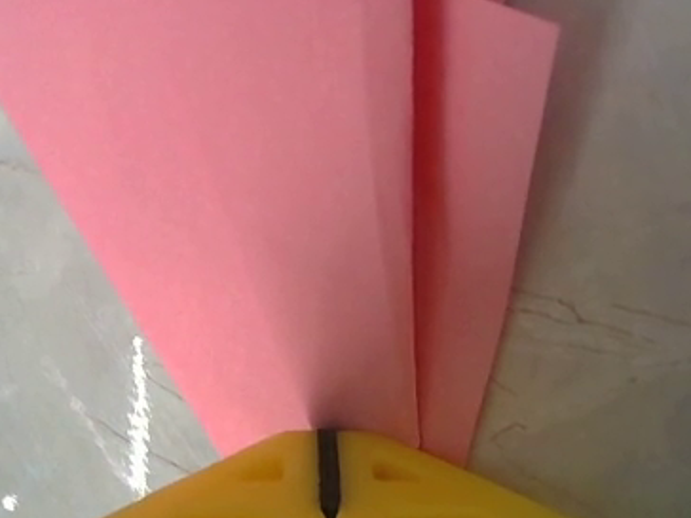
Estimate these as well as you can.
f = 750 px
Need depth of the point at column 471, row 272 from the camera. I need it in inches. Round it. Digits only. 3
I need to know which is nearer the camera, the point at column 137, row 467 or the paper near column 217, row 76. paper near column 217, row 76
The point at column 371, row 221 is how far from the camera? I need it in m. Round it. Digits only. 0.07
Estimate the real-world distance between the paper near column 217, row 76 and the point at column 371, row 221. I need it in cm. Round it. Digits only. 2
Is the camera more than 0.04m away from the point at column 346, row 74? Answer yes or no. yes
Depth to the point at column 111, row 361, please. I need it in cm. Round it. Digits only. 12
